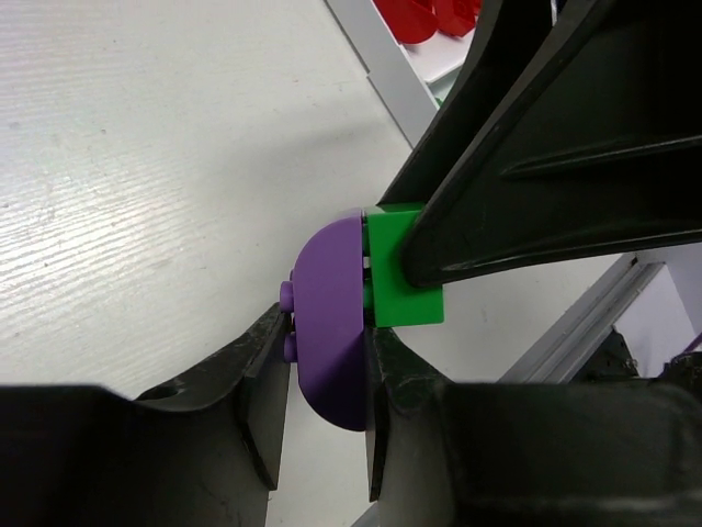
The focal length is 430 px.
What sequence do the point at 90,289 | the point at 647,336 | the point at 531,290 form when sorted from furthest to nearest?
the point at 647,336 → the point at 531,290 → the point at 90,289

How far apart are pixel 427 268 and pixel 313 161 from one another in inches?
8.90

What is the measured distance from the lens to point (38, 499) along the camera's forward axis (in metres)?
0.03

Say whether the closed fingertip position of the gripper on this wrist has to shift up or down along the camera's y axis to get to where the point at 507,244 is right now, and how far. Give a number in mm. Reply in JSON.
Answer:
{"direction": "up", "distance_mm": 23}

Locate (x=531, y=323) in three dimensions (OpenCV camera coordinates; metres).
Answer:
(0.187, 0.055, 0.426)

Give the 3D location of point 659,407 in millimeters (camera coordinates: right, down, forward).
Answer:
(24, 11, 33)

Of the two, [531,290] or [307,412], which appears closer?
[307,412]

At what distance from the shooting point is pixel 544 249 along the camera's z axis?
111mm

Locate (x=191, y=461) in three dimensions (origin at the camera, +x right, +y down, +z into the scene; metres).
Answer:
(-0.020, 0.025, 0.056)

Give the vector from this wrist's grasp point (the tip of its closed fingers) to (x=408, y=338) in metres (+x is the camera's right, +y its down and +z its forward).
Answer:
(0.057, 0.039, 0.189)

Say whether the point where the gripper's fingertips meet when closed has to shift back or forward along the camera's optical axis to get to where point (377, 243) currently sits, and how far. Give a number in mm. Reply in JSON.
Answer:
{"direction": "back", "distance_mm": 33}

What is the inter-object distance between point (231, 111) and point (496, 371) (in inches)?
12.10

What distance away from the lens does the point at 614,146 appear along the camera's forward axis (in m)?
0.11

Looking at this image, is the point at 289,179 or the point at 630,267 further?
the point at 630,267

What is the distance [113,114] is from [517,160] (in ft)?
0.78

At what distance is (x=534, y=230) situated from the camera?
11.2cm

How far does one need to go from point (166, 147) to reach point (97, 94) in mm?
46

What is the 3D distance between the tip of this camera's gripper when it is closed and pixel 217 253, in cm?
14.2

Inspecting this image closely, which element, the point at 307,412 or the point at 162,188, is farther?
the point at 307,412

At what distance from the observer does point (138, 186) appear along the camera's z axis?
0.25 metres

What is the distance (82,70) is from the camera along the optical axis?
24.4 centimetres

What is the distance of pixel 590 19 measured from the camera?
94 mm

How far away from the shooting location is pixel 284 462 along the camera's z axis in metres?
0.27

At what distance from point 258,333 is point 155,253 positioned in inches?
6.40

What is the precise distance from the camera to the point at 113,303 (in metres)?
0.23

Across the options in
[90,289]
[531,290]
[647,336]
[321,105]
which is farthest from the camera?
[647,336]

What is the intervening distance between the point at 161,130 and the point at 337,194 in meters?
0.13
